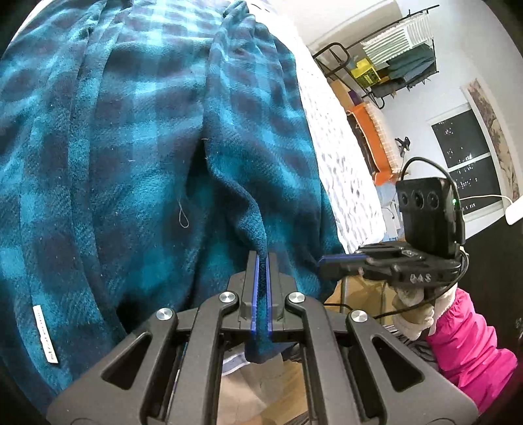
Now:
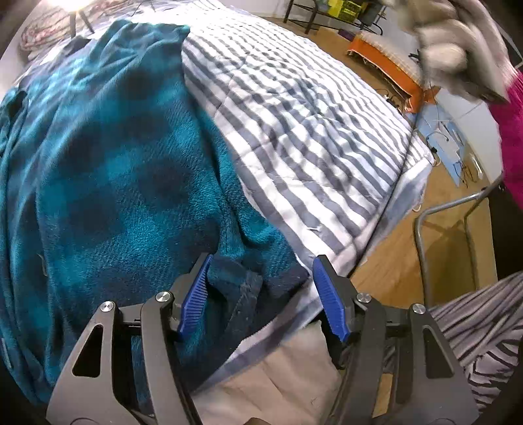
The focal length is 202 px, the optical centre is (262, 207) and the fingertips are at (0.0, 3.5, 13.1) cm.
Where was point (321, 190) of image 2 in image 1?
[342, 229]
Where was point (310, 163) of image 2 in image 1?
[339, 213]
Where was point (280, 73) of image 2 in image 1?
[333, 141]
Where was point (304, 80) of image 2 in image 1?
[343, 154]
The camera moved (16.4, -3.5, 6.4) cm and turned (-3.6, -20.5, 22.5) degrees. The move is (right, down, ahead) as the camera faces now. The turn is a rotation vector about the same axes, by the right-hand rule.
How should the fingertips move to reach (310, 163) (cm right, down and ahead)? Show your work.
In image 1: (339, 213)
Lens distortion: small
Without the rotation = (339, 213) rotated by (3.6, 20.5, -22.5) degrees = (431, 147)
Disparity in x = 431 - 310 = 121 px
Pixels from centre = 431 - 262 = 169 px
Depth = (focal length × move right - pixels from centre × move ahead) / disparity = (202 × 16.4 - 169 × 6.4) / 121 = (3312.8 - 1081.6) / 121 = 2231.2 / 121 = 18.4 cm
Right of the camera ≈ 4.5 cm
Down from the camera ≈ -4.2 cm
Offset = (right, down, depth) - fingertips = (4.5, -4.2, 18.4) - (0.0, 3.5, 13.1) = (4.5, -7.7, 5.3) cm
Is that point where the fingertips would close? no
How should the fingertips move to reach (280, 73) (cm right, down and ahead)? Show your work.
In image 1: (333, 141)
Lens distortion: large, but it has little effect on this depth
Without the rotation = (333, 141) rotated by (3.6, 20.5, -22.5) degrees = (388, 69)
Disparity in x = 388 - 280 = 108 px
Pixels from centre = 388 - 262 = 126 px
Depth = (focal length × move right - pixels from centre × move ahead) / disparity = (202 × 16.4 - 126 × 6.4) / 108 = (3312.8 - 806.4) / 108 = 2506.4 / 108 = 23.2 cm
Right of the camera ≈ 2.4 cm
Down from the camera ≈ -18.5 cm
Offset = (right, down, depth) - fingertips = (2.4, -18.5, 23.2) - (0.0, 3.5, 13.1) = (2.4, -22.0, 10.1) cm
Is that point where the fingertips would close? no
